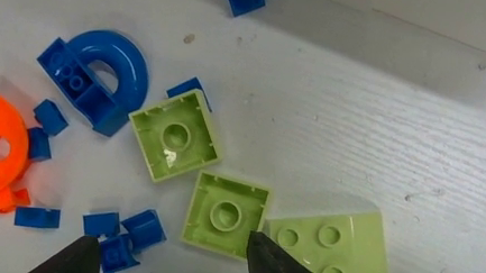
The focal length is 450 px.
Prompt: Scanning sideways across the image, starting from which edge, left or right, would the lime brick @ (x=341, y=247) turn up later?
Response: left

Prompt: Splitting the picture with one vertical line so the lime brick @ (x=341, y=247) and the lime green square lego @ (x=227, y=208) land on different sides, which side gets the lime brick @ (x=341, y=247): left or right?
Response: right

